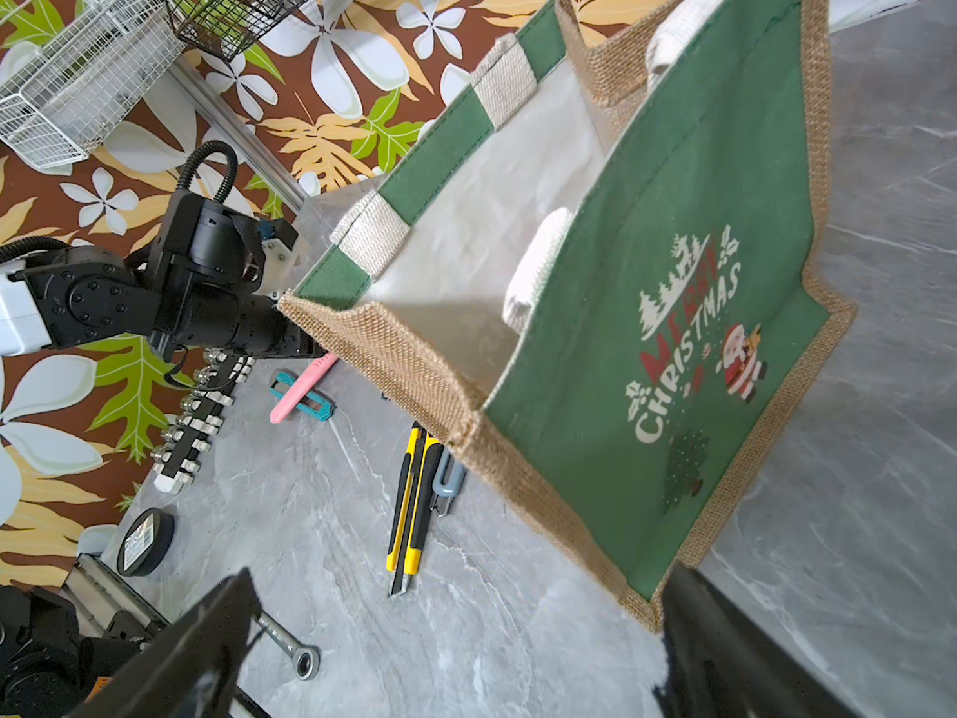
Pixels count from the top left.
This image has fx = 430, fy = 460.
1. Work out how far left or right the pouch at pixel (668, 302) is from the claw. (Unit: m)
Probably 0.101 m to the right.
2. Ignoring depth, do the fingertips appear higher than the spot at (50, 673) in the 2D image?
Yes.
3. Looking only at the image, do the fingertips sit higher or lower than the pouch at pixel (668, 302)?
In the image, the fingertips appear lower than the pouch at pixel (668, 302).
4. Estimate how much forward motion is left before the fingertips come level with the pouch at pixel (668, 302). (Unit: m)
0.129 m from the fingertips.
